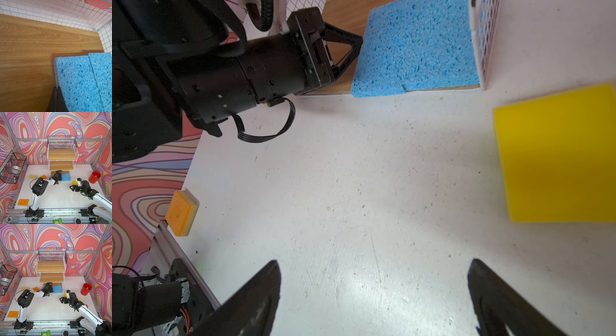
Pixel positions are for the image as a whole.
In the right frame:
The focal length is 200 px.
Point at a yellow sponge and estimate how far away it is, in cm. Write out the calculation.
Position in the image: (570, 155)
Opposite edges: (558, 93), (586, 222)
Size in pixels = √((586 - 558)² + (222 - 93)²) = 132 px
Real size ≈ 8.4 cm
Distance from the camera = focal length × real size / size in pixels = 200 × 8.4 / 132 = 12.7 cm
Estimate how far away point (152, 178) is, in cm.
55.1
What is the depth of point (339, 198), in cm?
26.2
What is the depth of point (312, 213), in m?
0.28
